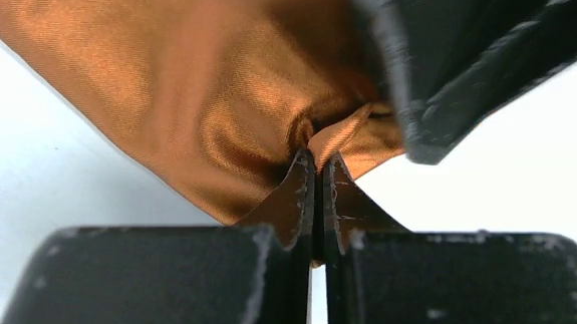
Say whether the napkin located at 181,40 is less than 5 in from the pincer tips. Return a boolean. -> true
